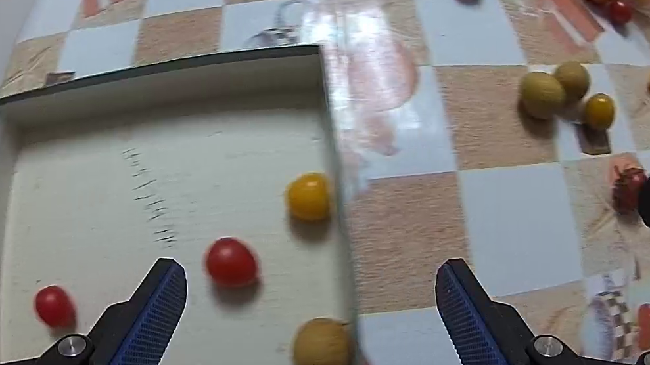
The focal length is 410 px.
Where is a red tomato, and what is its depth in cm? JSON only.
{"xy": [231, 263], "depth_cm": 16.7}
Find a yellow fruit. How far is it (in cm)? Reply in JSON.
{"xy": [600, 112], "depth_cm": 18.8}
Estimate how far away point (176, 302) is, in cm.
10.7
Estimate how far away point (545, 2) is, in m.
0.244
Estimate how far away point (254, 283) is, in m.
0.181
